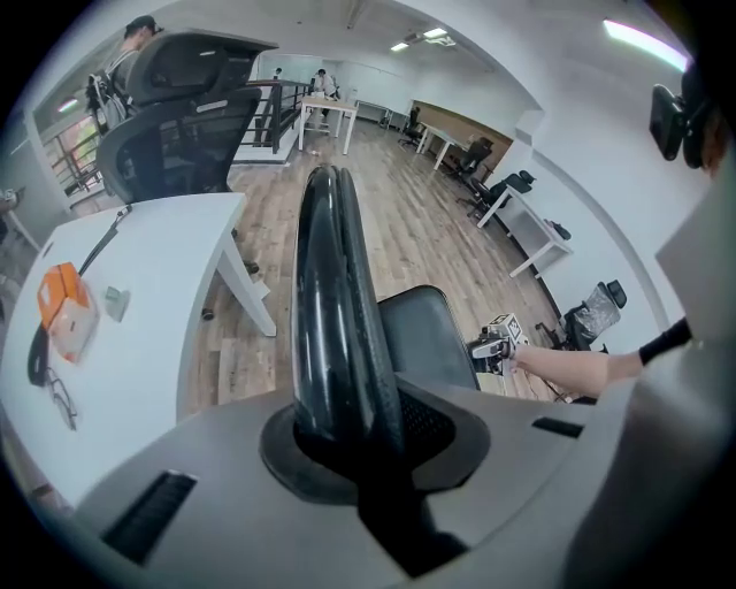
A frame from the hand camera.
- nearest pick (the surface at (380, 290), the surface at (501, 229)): The surface at (380, 290).
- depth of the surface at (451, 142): 3.00 m.
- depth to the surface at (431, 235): 1.80 m.
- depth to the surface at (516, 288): 1.84 m.
